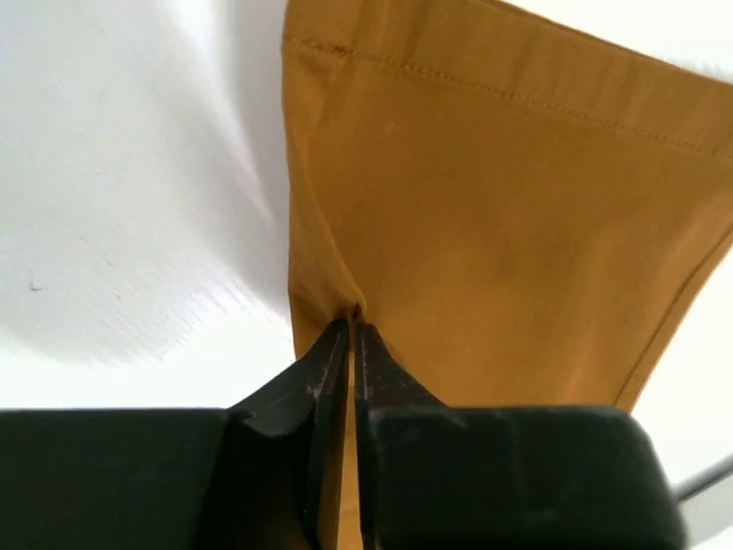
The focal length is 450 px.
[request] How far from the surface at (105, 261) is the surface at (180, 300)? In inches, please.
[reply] approx. 0.9 inches
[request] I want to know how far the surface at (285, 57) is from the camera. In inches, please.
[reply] approx. 4.5 inches
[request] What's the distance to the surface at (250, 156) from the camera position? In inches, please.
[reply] approx. 4.9 inches
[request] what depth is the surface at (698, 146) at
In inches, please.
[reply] approx. 5.7 inches
